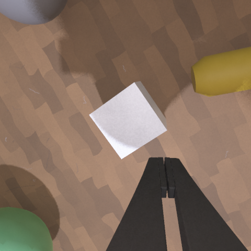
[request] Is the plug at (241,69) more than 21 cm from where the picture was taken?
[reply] No.
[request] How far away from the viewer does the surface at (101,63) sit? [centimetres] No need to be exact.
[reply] 13 cm.
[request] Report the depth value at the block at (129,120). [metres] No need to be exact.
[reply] 0.11 m.
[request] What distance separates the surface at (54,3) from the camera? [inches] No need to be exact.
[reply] 4 in.
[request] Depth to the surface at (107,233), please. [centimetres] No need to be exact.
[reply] 16 cm.
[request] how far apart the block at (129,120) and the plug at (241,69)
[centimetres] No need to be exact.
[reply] 6 cm.
